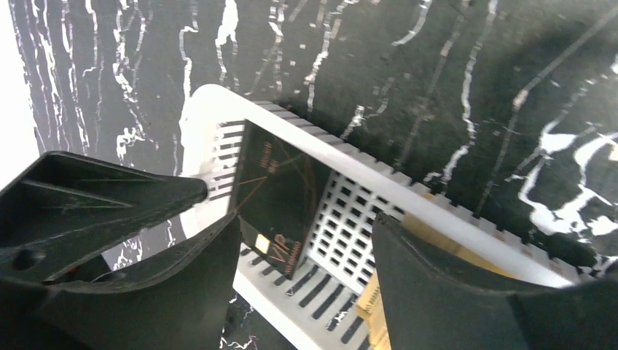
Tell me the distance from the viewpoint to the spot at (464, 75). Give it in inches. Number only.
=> 4.9
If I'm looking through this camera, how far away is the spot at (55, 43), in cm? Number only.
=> 33.3
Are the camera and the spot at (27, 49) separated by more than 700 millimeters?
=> no
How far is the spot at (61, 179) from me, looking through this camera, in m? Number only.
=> 0.161
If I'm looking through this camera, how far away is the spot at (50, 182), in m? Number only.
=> 0.156
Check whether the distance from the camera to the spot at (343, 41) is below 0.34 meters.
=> yes
